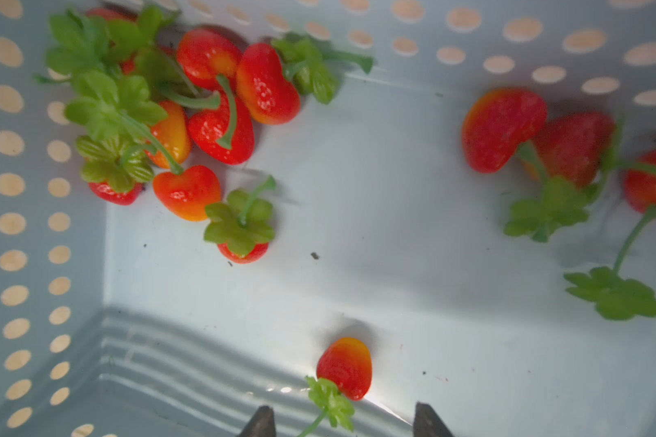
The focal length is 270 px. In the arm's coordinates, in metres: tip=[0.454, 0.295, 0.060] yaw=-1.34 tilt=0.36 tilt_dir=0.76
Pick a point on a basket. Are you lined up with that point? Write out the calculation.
Basket: at (129, 345)
Spot straight below the gripper: (361, 356)
Offset right in the image ≈ -0.136 m
Offset up in the image ≈ -0.012 m (measured in the arm's xy plane; from this camera angle, the point appears above the landing spot)
Image right, in the arm's axes = (cos(yaw), sin(yaw)) = (cos(-1.34), sin(-1.34)) = (0.229, -0.973)
Image up, in the arm's axes = (-sin(yaw), cos(yaw)) = (0.973, 0.229)
Move = offset right × image right + offset up × image up = -0.136 × (0.229, -0.973) + (-0.012) × (0.973, 0.229) = (-0.043, 0.130) m
New position = tip + move = (0.454, 0.295) + (-0.043, 0.130) = (0.411, 0.425) m
Distance to move = √((-0.043)² + 0.130²) = 0.137 m
Lined up (within 0.02 m)? 0.137 ≥ 0.02, so no
